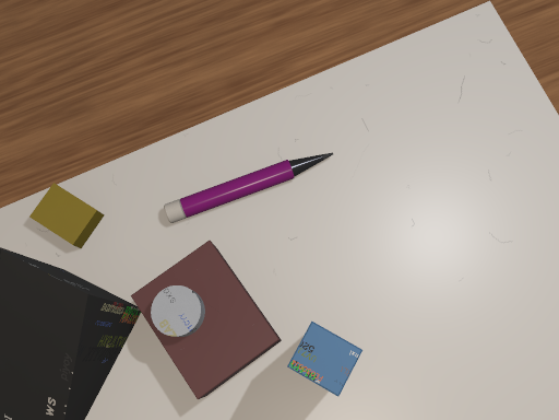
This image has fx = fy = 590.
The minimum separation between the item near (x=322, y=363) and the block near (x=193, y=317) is 0.5 inches.
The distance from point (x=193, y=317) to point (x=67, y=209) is 5.0 inches.
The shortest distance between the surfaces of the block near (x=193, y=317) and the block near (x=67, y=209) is 2.3 inches.
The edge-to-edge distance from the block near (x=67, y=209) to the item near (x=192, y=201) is 1.8 inches.
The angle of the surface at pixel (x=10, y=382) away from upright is 50 degrees.
